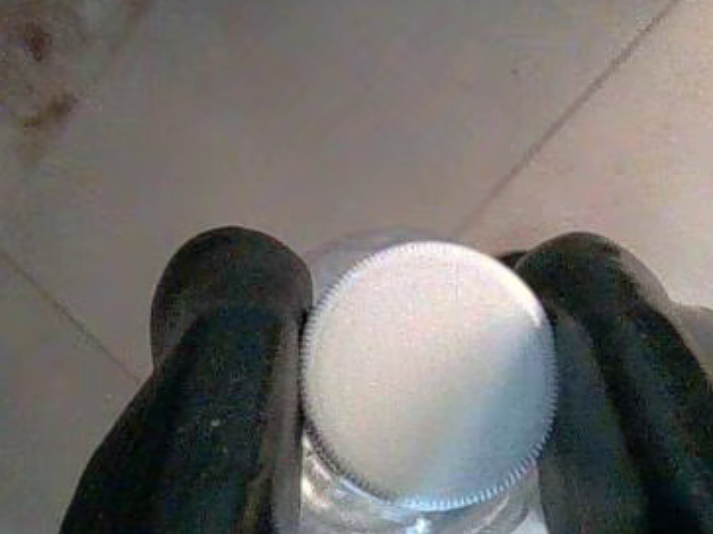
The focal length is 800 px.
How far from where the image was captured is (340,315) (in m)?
0.082

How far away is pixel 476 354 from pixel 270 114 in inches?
22.59

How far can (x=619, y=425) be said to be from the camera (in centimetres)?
7.0

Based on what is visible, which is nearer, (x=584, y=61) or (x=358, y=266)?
(x=358, y=266)

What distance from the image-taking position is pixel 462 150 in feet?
2.035

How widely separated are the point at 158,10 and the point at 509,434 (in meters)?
0.628

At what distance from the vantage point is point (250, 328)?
80mm

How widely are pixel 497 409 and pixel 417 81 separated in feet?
1.834

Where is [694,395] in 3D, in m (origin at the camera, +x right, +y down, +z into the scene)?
(0.028, 0.011, 0.067)

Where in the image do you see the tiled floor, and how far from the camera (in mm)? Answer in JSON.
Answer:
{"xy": [317, 61], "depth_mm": 626}

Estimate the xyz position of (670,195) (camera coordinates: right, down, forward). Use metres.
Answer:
(0.239, -0.055, 0.605)

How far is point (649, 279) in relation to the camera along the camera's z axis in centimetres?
9.0

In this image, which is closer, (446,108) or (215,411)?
(215,411)

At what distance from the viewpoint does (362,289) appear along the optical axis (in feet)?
0.269

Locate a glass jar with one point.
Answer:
(417, 444)

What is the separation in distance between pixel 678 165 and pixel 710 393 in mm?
583

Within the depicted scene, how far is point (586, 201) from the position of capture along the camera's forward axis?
612 mm

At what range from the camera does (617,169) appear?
0.607m
